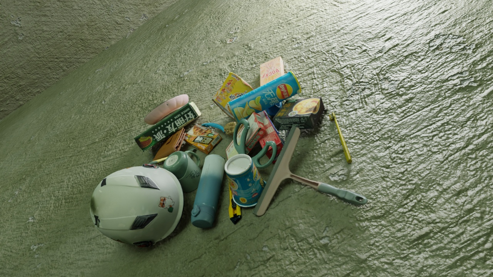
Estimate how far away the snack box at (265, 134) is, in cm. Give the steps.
Edges: (253, 113), (274, 163)
Physical size across the line of sight ≈ 15.8 cm
Size in pixels = sqrt((274 - 253)^2 + (163 - 113)^2) = 54 px
Focal length ≈ 350 px
Distance from the camera = focal length * physical size / size in pixels = 350 * 15.8 / 54 = 102.4 cm
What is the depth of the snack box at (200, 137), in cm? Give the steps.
Edges: (189, 130), (215, 146)
Physical size across the line of sight ≈ 10.4 cm
Size in pixels = sqrt((215 - 189)^2 + (146 - 130)^2) = 31 px
Distance from the camera = focal length * physical size / size in pixels = 350 * 10.4 / 31 = 117.4 cm
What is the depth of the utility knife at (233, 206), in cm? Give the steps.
Edges: (230, 186), (234, 224)
Physical size across the line of sight ≈ 10.2 cm
Size in pixels = sqrt((234 - 230)^2 + (224 - 186)^2) = 38 px
Distance from the camera = focal length * physical size / size in pixels = 350 * 10.2 / 38 = 93.9 cm
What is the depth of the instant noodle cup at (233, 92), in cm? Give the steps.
Edges: (242, 79), (222, 110)
Physical size across the line of sight ≈ 12.6 cm
Size in pixels = sqrt((242 - 222)^2 + (110 - 79)^2) = 37 px
Distance from the camera = focal length * physical size / size in pixels = 350 * 12.6 / 37 = 119.2 cm
